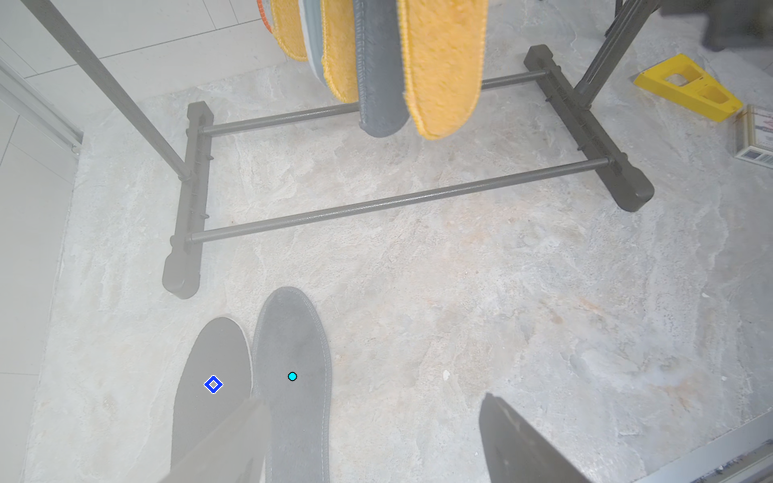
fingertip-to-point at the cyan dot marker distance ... 0.205m
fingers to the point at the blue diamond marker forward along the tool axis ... 0.123m
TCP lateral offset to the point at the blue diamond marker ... 0.161m left
